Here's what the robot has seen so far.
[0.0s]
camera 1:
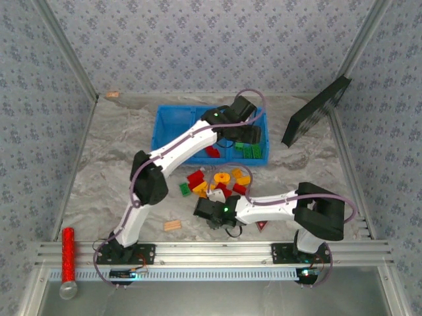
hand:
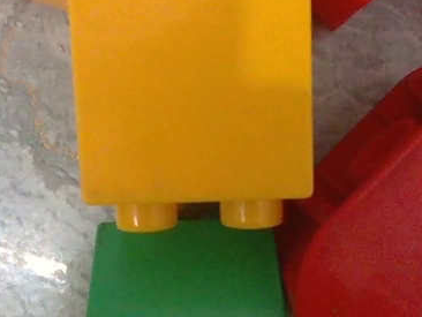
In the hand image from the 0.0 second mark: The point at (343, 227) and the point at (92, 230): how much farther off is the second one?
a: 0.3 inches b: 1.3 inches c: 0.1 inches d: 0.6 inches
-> b
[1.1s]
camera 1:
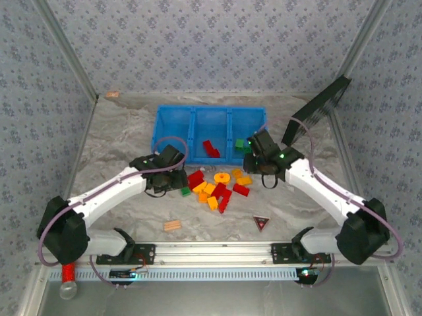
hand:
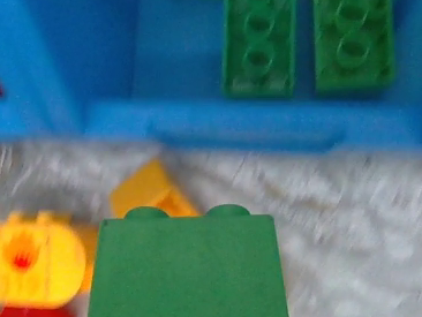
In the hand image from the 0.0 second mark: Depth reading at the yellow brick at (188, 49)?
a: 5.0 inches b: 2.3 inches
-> b
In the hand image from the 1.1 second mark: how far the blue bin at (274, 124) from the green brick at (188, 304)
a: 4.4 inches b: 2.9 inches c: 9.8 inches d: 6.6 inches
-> a
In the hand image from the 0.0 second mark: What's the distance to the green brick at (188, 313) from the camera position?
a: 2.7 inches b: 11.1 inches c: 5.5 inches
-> a
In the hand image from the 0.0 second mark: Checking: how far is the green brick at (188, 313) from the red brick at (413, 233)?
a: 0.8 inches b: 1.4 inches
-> b
